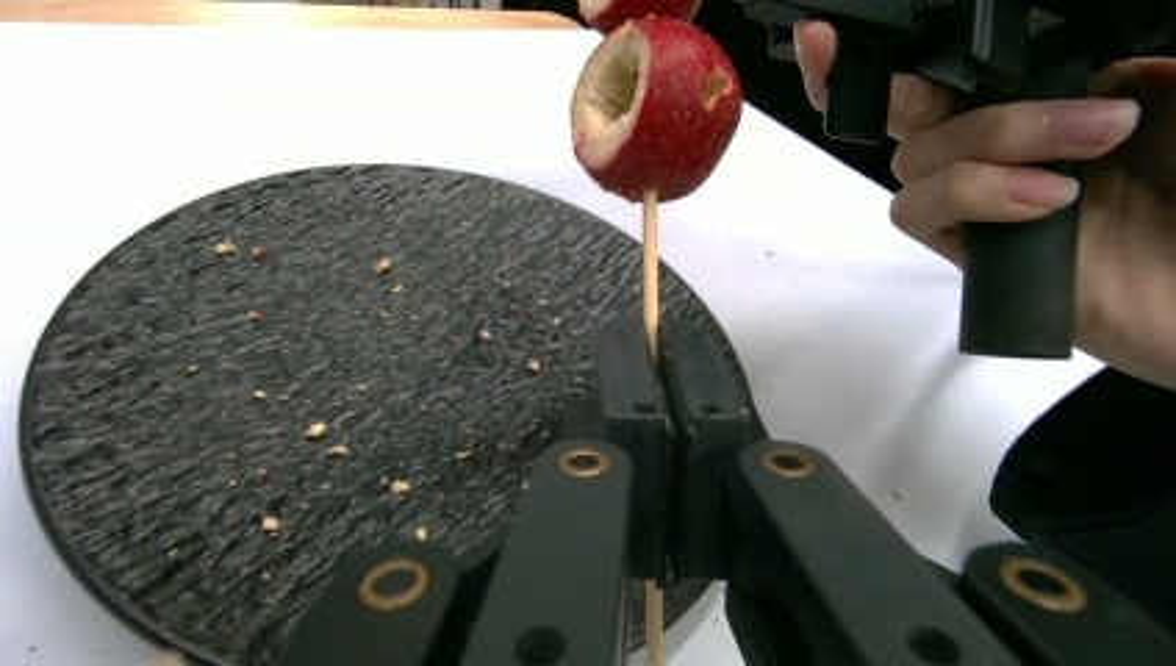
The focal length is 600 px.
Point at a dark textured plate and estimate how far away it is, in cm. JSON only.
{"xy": [217, 345], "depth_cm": 17.7}
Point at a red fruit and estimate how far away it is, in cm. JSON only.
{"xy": [658, 92], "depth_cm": 9.2}
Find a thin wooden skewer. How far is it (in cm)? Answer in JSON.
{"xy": [650, 326], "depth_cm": 11.3}
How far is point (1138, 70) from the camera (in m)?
0.152
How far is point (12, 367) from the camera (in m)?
0.169
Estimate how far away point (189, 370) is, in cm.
16.7
